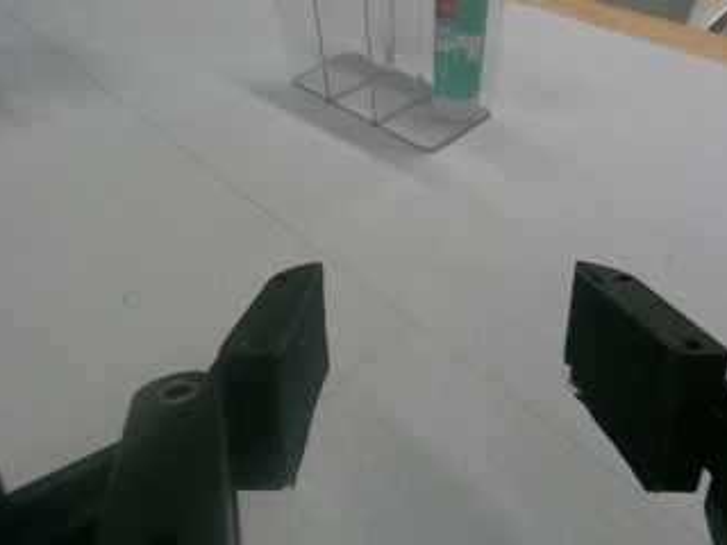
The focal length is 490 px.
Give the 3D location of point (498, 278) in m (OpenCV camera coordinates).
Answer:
(0.057, 0.002, 0.203)

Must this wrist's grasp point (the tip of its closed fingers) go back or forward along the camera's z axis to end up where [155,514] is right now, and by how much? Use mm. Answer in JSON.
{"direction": "back", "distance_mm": 61}

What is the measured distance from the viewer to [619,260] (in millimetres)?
205

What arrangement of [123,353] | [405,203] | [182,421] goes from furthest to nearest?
[405,203], [123,353], [182,421]

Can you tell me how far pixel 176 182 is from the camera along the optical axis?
26.7 cm

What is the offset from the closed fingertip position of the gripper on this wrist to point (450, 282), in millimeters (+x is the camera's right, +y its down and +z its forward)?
(19, -4, 93)

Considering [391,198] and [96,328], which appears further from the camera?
[391,198]

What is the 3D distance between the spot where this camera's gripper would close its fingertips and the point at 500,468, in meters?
0.072

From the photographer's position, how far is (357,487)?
0.501ft

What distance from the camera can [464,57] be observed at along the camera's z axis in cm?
25.3

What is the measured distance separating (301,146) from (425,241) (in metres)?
0.103

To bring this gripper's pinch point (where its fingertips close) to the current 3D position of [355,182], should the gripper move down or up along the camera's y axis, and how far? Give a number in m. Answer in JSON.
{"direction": "up", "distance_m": 0.054}

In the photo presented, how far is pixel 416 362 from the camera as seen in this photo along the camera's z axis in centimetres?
18.0

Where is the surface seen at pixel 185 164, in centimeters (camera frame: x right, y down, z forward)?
(-9.7, -5.9, 27.8)

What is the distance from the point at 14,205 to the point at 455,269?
0.743 feet

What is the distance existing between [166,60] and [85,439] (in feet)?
0.977

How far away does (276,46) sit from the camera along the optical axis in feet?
1.244

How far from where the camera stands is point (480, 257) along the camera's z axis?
0.212 m

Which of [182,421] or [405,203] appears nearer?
[182,421]

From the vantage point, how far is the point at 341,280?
0.689ft

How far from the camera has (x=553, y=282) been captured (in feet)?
0.653

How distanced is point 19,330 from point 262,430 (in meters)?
0.181

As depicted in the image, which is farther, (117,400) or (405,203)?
(405,203)

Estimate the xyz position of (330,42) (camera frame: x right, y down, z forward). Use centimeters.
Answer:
(-1.8, -13.3, 28.6)

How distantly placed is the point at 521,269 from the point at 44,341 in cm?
19.4

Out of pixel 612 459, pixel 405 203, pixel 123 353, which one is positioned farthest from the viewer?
pixel 405 203
